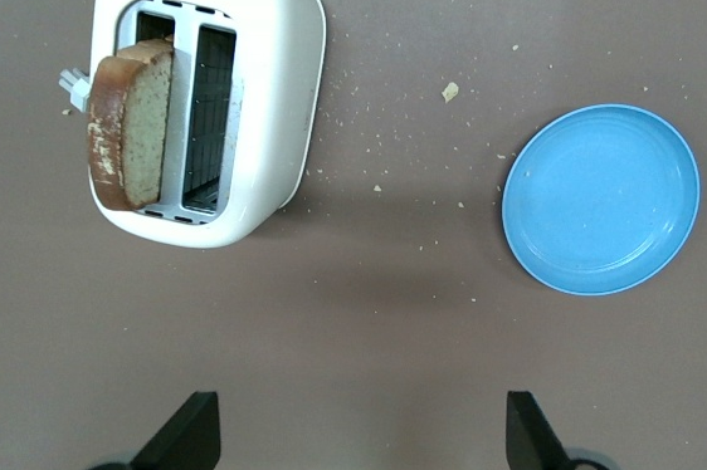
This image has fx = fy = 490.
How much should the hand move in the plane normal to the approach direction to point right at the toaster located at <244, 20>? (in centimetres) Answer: Left 8.9 centimeters / up 17.7 centimeters.
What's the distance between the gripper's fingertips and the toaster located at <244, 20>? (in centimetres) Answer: 26.1 centimeters.
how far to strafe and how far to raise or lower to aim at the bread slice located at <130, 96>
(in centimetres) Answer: Left 14.3 centimeters / up 12.2 centimeters.
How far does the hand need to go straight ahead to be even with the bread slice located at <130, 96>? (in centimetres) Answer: 12.6 centimeters.
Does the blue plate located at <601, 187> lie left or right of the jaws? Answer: Right.
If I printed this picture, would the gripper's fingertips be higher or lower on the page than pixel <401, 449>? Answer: Higher.
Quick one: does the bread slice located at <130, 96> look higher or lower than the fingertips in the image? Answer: Higher.
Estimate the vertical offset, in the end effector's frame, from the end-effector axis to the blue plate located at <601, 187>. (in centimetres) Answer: Up 6.3 centimeters.
